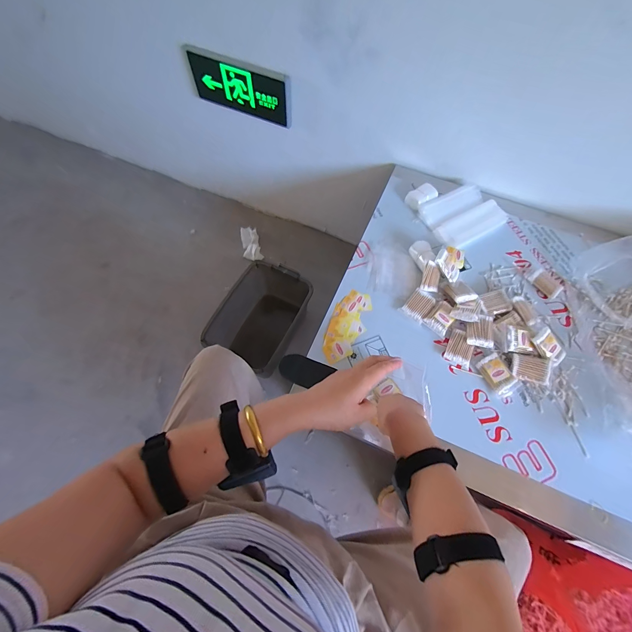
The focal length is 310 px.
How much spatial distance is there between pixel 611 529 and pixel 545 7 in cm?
126.8

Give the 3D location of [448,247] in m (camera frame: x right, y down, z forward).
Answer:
(0.332, -0.172, 0.762)

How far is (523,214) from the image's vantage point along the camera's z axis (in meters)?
0.86

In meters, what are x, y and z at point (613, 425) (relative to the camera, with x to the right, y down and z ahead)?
(0.589, 0.214, 0.607)

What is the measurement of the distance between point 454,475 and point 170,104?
1.93 meters

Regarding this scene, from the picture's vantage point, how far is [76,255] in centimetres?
130.1

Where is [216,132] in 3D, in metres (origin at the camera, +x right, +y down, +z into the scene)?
(-0.539, -1.004, 1.677)

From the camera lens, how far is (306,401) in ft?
1.27

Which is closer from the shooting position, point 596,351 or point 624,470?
point 624,470

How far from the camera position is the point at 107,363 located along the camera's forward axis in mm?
1141

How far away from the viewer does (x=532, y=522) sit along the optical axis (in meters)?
0.83

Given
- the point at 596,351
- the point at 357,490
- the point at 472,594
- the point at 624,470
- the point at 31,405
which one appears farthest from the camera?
the point at 31,405

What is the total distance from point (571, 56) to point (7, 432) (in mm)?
2139

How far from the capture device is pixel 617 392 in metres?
0.62

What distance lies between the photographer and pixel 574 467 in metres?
0.60

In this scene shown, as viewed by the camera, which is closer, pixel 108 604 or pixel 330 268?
pixel 108 604

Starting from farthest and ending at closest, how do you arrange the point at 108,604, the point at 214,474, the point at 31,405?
the point at 31,405 → the point at 214,474 → the point at 108,604

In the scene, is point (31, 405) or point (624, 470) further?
point (31, 405)

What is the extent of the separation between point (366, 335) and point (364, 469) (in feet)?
1.74

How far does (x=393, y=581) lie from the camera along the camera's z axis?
0.49 metres

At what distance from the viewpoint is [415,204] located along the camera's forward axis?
83.8cm

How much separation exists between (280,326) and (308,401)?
0.95 m

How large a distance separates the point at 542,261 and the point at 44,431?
163.4cm
